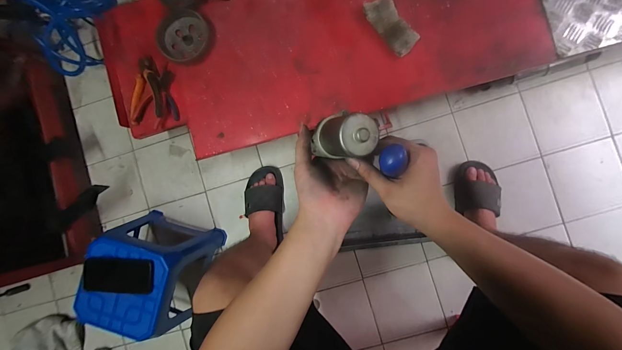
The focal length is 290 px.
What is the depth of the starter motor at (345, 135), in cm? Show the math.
Endpoints: (312, 136), (379, 136)
Physical size ≈ 8.0 cm
Size in the image = 379 - 312 = 67 px
Distance = focal length * physical size / size in the image = 290 * 8.0 / 67 = 34.6 cm
